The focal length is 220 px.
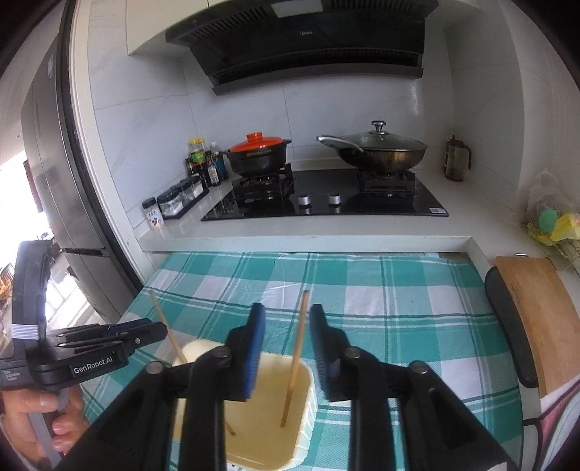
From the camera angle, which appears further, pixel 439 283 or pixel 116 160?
pixel 116 160

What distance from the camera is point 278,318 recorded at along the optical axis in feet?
1.338

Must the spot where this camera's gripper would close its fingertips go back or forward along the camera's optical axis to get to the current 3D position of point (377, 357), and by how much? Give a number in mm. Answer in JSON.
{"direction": "forward", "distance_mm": 178}

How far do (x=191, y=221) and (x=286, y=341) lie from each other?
1.764ft

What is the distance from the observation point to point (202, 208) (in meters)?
0.785

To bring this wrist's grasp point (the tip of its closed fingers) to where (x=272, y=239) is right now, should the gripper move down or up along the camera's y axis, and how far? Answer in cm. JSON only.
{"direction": "up", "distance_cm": 6.4}

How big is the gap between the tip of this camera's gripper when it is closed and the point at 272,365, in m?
0.126

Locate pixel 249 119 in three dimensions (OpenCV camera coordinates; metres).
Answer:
(-0.169, -0.614, 0.901)

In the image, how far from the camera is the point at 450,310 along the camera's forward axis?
33.6 cm

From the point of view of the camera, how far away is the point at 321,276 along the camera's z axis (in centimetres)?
48.0

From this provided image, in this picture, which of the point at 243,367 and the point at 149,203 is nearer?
the point at 243,367

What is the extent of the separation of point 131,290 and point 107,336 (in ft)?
2.724

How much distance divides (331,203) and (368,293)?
292mm

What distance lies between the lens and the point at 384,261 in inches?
18.79

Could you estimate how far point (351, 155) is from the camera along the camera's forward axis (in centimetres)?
58.2

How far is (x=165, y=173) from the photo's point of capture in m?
0.801

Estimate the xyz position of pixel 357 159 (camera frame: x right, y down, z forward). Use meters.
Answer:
(0.207, -0.262, 0.579)

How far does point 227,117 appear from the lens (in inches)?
35.81

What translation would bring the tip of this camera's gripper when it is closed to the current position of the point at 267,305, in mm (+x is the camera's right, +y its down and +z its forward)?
(-38, 74, 312)

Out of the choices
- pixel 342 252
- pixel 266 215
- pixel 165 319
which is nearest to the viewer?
pixel 165 319

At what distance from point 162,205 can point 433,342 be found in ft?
2.883

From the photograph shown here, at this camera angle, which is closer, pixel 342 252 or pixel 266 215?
pixel 342 252

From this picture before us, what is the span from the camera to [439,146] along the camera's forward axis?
755 millimetres

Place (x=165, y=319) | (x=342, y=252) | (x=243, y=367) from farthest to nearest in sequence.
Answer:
(x=342, y=252) → (x=165, y=319) → (x=243, y=367)

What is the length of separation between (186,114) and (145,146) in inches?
13.22

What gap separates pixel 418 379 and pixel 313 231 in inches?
18.86

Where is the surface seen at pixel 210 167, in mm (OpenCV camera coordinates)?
(-356, -392, 953)
